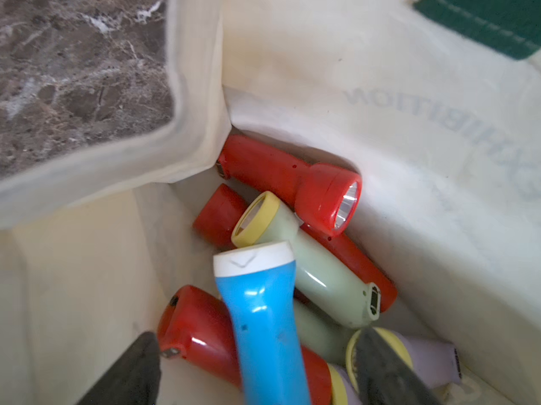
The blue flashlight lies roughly 65 mm from the fingertips.
